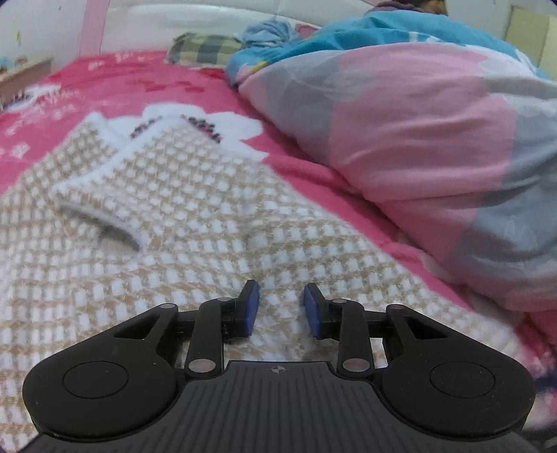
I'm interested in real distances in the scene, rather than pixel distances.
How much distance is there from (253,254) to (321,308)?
0.063 meters

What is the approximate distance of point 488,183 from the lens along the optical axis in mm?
155

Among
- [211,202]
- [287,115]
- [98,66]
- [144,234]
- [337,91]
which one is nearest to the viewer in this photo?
[144,234]

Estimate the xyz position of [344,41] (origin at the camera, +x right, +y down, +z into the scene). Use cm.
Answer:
(8.1, -23.8, 26.2)

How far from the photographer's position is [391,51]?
0.181 meters

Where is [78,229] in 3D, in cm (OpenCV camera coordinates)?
(-13.0, 0.2, 12.9)

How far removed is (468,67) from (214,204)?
0.236m

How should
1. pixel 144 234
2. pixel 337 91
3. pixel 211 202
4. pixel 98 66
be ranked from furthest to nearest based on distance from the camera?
1. pixel 98 66
2. pixel 337 91
3. pixel 211 202
4. pixel 144 234

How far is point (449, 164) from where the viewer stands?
174mm

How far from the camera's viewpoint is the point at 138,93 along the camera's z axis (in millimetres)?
387

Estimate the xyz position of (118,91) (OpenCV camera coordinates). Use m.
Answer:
(-0.322, -0.271, 0.385)

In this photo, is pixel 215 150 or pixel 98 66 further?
pixel 98 66

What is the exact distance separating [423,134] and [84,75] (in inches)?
29.19

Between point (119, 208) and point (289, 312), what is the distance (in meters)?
0.119

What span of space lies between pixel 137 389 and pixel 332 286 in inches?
4.32

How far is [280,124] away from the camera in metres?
0.324

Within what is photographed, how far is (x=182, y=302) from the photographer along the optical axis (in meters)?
0.118

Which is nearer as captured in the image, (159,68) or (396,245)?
(396,245)

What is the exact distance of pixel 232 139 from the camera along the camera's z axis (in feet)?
1.008

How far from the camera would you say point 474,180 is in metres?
0.163

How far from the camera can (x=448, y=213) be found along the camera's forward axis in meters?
0.189

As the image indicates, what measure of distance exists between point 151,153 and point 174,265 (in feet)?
0.355

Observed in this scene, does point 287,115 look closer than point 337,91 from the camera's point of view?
No
